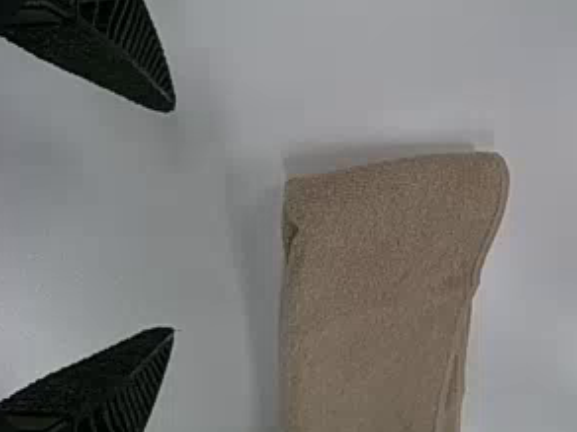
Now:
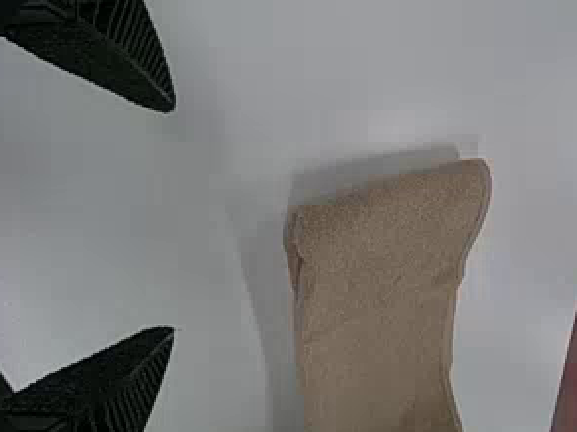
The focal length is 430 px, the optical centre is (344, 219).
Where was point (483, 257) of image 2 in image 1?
[507, 256]
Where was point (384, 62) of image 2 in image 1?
[386, 40]
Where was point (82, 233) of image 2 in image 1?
[59, 233]
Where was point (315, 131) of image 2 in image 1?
[313, 117]
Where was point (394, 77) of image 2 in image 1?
[398, 57]
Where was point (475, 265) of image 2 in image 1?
[499, 265]
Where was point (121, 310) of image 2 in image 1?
[108, 319]
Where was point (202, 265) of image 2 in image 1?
[196, 267]
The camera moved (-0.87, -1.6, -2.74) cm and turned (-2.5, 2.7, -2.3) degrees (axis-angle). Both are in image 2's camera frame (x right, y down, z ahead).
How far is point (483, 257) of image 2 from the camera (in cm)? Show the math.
Same point in image 1: (507, 256)
Lens distortion: small
Corrected for the turn = (507, 256) rotated by (2.5, -2.7, 2.3) degrees = (483, 243)
Disparity in y = 243 - 257 = -14 px
Pixels from centre = 243 - 219 = 24 px
Depth = (focal length × move down - pixels from centre × move ahead) / disparity = (430 × (-1.6) - 24 × (-2.74)) / (-14) = (-688 - (-65.76)) / (-14) = -622.24 / (-14) = 44.4 cm
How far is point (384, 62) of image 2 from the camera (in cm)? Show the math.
Same point in image 1: (386, 40)
Lens distortion: small
Corrected for the turn = (386, 40) rotated by (2.5, -2.7, 2.3) degrees = (374, 20)
Disparity in y = 20 - 62 = -42 px
Pixels from centre = 20 - 219 = -199 px
Depth = (focal length × move down - pixels from centre × move ahead) / disparity = (430 × (-1.6) - (-199) × (-2.74)) / (-42) = (-688 - 545.26) / (-42) = -1233.26 / (-42) = 29.4 cm
